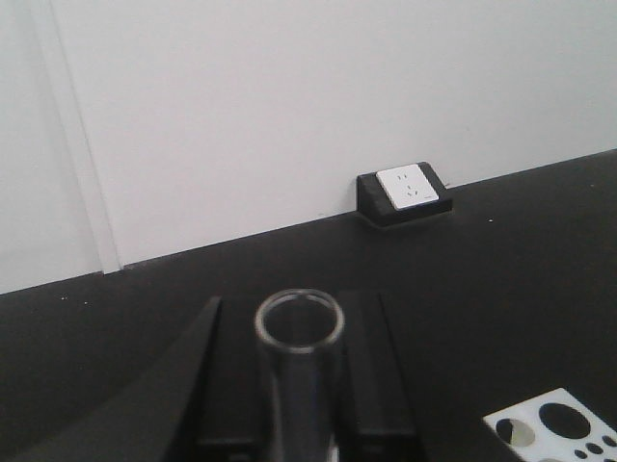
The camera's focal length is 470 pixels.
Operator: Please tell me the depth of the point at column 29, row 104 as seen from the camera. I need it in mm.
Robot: 624
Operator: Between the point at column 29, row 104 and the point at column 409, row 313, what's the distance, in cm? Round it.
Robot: 55
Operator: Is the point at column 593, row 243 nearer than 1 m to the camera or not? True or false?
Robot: true
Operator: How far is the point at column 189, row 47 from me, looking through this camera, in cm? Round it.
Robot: 67
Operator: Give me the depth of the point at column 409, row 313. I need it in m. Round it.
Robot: 0.59
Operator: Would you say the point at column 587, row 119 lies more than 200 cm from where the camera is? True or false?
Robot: false
